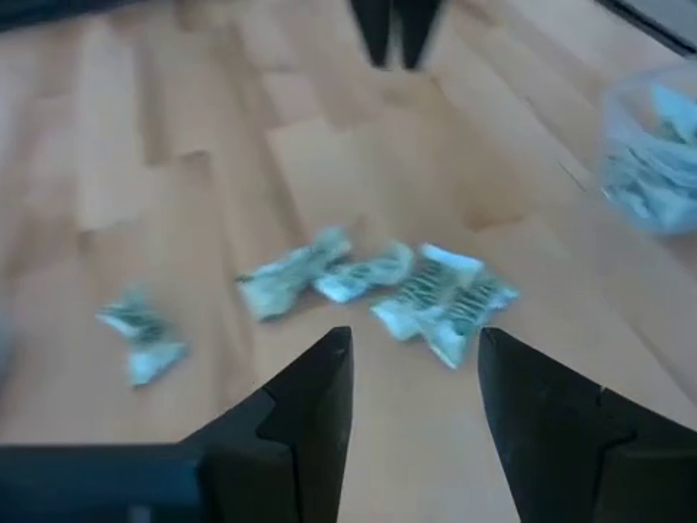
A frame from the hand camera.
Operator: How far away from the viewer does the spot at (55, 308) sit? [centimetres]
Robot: 26.3 centimetres.
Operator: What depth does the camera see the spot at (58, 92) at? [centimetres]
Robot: 40.4 centimetres.
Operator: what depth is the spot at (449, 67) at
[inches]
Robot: 14.5 inches.
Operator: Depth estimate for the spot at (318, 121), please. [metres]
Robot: 0.342 metres.
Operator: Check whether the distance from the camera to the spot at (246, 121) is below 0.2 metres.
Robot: No.
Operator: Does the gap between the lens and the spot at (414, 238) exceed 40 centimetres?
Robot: No.
